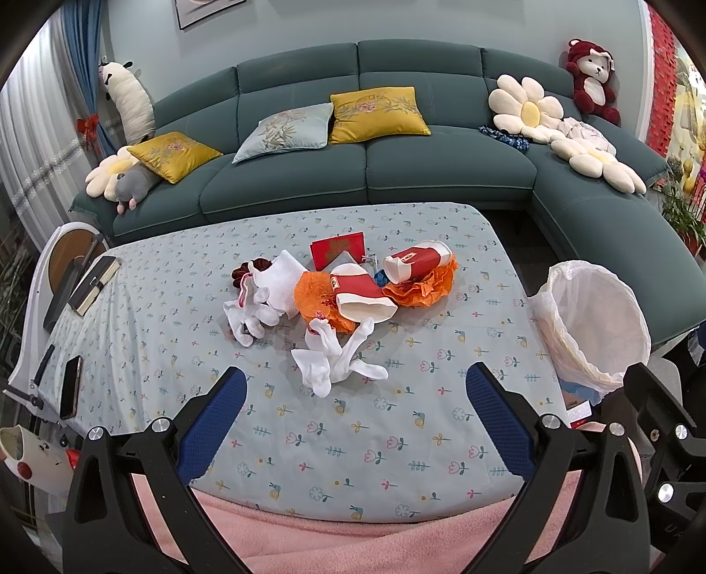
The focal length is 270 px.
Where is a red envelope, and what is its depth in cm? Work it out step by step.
Position in the image: (337, 249)
Endpoints: (312, 256), (364, 246)
Size in pixels = √((364 − 312)² + (256 − 246)²) = 53 px
Physical size ≈ 9.2 cm
Depth = focal length × physical size ÷ size in pixels = 270 × 9.2 ÷ 53 = 46.9 cm
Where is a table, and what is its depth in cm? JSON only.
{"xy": [441, 441], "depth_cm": 26.5}
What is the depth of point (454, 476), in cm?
23.4
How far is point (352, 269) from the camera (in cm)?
38.9
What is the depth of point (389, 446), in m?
0.270
